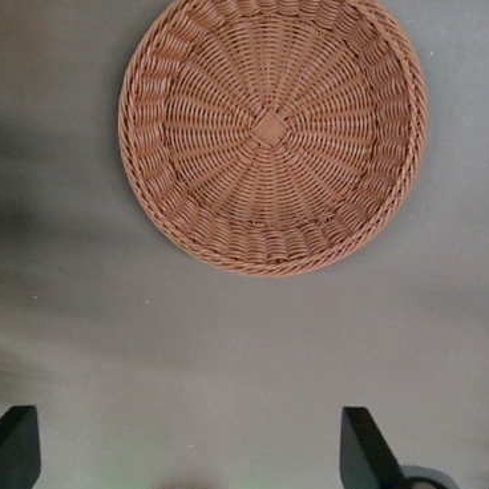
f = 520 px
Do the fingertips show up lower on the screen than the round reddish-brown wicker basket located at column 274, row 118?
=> yes
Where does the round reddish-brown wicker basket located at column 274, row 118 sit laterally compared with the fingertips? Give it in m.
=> right 0.058 m
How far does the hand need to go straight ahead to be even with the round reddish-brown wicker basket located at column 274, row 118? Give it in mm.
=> 390 mm
